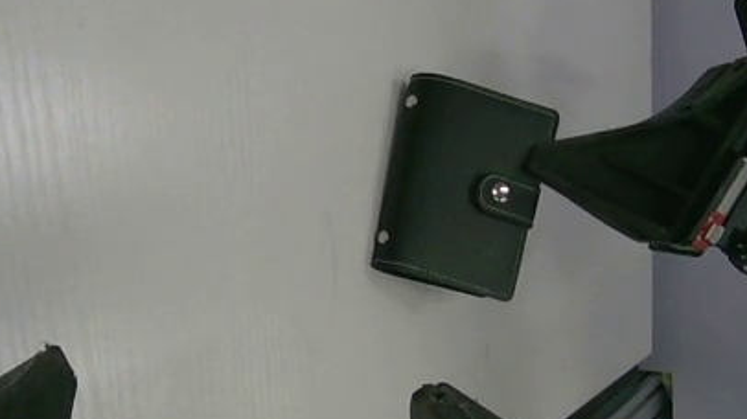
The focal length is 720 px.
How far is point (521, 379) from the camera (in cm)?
50.9
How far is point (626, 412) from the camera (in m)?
0.699
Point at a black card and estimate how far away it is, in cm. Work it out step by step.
Position in the image: (459, 190)
Edge pixels: (435, 285), (486, 88)
Apparent span = sqrt((486 - 435)^2 + (285 - 88)^2) = 203 px
Real span: about 10.6 cm
Depth = focal length * real span / apparent span = 720 * 10.6 / 203 = 37.6 cm
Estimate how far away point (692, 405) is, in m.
0.773
